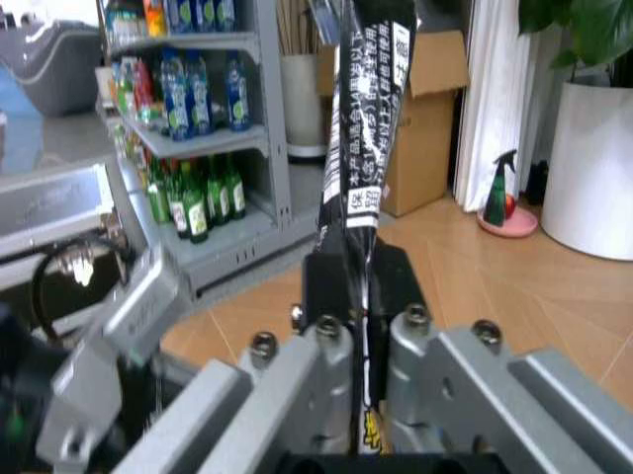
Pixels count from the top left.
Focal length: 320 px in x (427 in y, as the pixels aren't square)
Camera distance of the surface at column 314, row 118 in cm? No need to be exact. Just the number.
Answer: 185
What's the distance between the surface at column 245, row 211 and the surface at column 606, row 66 in cm? No need to be exact. Just the number.
Answer: 130
distance from camera to the surface at column 606, row 66 in cm? No need to be exact. Just the number.
Answer: 104
Would you say the surface at column 545, row 341 or the surface at column 274, row 284 is farther from the camera?
Answer: surface at column 274, row 284
Distance from camera to the surface at column 245, row 211: does it exceed 61 cm? True or false?
Answer: true
the depth at the surface at column 481, row 89 in cm? No need to be exact. Just the number.
Answer: 126
